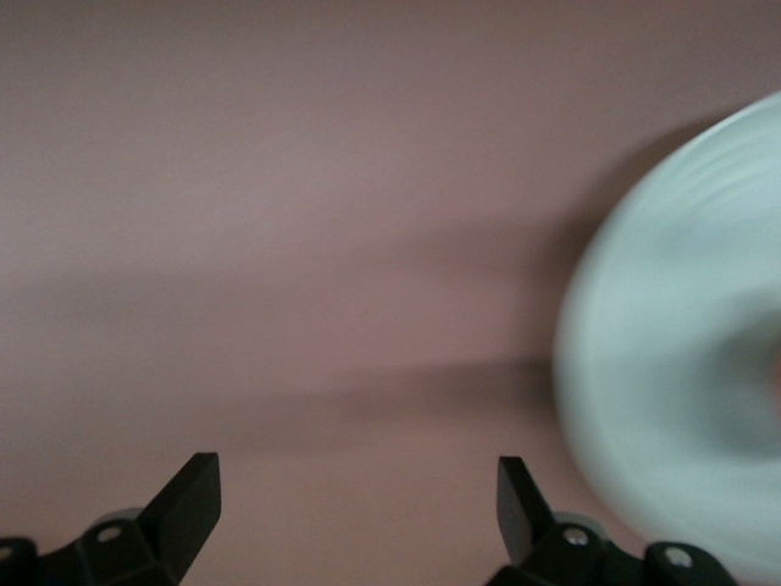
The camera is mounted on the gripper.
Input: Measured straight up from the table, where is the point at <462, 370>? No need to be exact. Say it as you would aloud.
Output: zero centimetres
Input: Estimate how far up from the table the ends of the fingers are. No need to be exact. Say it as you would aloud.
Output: nine centimetres
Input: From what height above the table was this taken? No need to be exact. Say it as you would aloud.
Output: twenty-four centimetres
